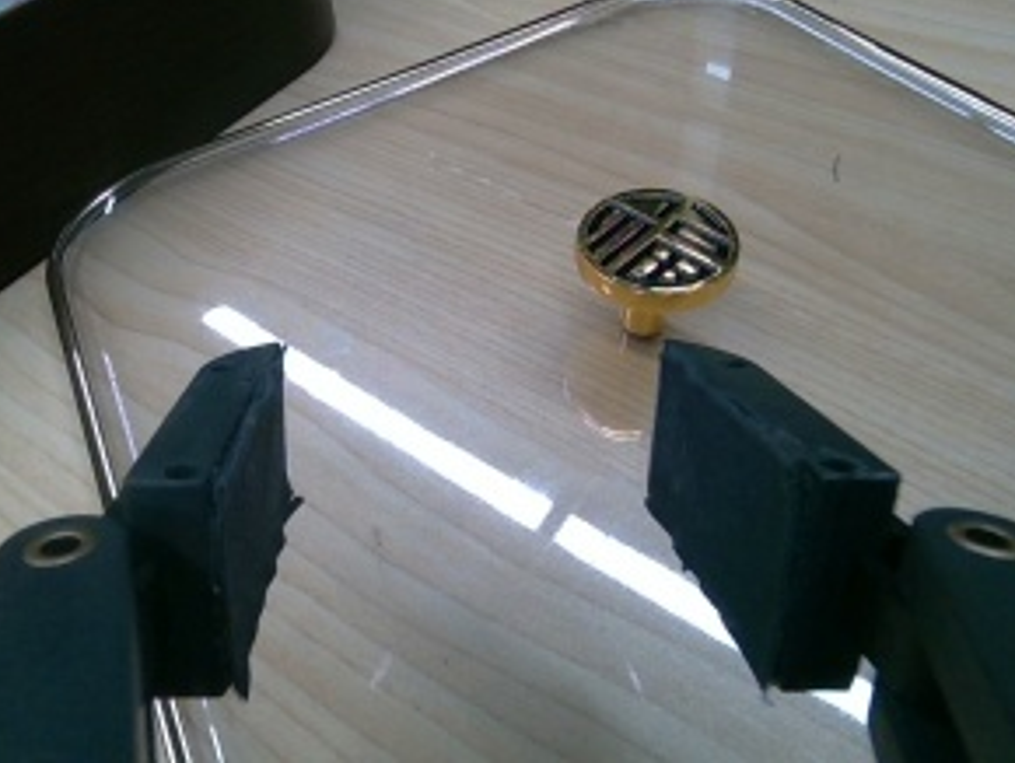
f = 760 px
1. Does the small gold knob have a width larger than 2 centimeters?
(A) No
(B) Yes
B
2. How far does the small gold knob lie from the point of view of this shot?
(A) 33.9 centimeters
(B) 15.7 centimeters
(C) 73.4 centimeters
B
